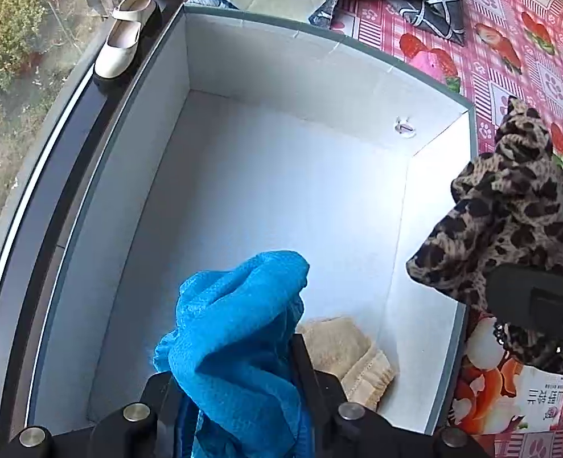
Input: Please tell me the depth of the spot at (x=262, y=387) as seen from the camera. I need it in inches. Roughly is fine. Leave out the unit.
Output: 3
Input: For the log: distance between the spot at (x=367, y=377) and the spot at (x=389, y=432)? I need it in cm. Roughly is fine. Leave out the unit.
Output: 15
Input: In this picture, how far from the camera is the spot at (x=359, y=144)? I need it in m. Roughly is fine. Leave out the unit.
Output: 0.29
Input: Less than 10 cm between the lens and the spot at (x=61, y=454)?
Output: yes
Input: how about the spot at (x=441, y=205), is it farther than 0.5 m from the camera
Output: no
